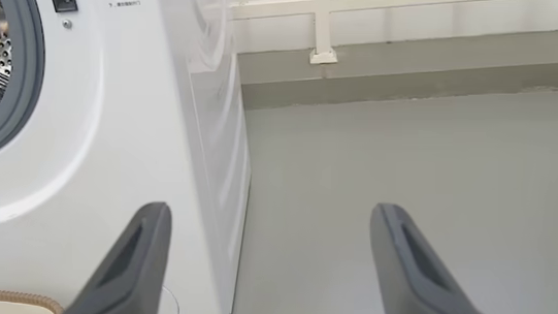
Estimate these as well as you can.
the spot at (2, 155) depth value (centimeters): 54
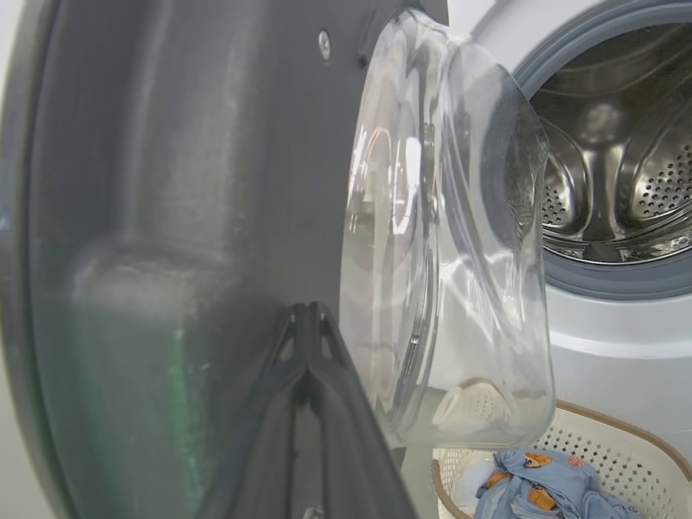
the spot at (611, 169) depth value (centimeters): 67
